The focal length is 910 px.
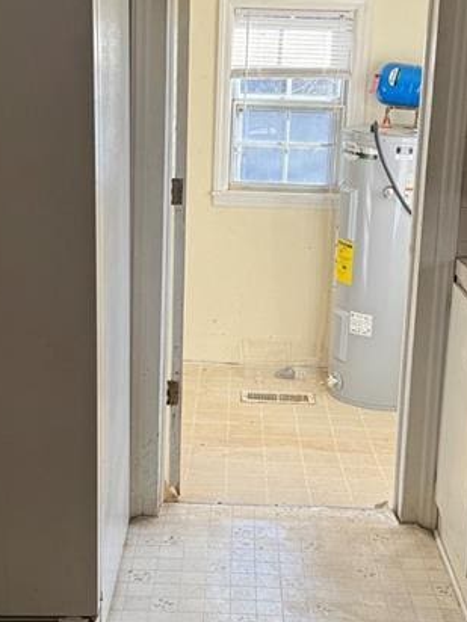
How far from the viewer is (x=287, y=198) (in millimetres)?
4718

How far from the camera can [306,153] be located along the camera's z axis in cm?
476

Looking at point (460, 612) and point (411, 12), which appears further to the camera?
point (411, 12)

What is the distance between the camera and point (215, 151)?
470 centimetres

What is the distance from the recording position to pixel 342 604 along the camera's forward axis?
8.49ft

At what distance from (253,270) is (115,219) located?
241 centimetres

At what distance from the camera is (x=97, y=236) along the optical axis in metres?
2.10

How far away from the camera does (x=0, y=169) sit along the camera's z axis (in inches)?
79.8

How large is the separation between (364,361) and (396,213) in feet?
2.34

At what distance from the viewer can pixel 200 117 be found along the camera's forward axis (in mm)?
4672

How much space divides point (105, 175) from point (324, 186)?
8.91ft

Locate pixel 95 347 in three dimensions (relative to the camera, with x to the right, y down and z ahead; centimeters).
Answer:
(-33, 9, 215)

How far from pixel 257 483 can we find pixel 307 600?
801 mm

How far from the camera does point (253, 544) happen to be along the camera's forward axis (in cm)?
290

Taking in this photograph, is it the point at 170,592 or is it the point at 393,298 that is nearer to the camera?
the point at 170,592

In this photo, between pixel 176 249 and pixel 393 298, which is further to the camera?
pixel 393 298

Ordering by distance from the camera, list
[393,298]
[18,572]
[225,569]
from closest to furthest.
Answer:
[18,572]
[225,569]
[393,298]

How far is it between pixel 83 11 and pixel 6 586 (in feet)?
4.57

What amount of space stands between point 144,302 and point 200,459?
0.98 meters

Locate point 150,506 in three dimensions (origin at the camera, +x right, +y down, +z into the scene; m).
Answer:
(-0.28, 0.65, 3.05)

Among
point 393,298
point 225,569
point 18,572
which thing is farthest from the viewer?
point 393,298

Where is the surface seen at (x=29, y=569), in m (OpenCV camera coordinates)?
(-0.50, 0.64, 2.25)

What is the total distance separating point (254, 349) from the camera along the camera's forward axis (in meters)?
4.90
